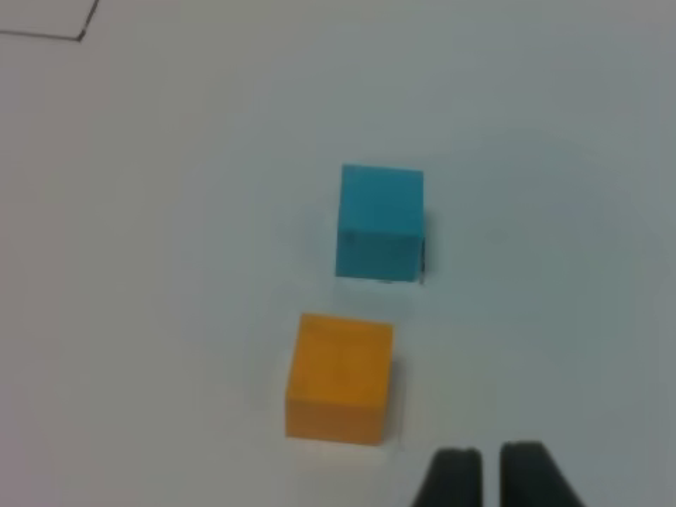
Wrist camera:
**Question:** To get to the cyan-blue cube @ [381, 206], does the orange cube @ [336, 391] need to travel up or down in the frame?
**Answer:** Up.

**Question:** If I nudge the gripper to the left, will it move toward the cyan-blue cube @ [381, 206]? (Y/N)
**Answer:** Y.

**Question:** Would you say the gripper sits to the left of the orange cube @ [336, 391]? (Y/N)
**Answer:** N.

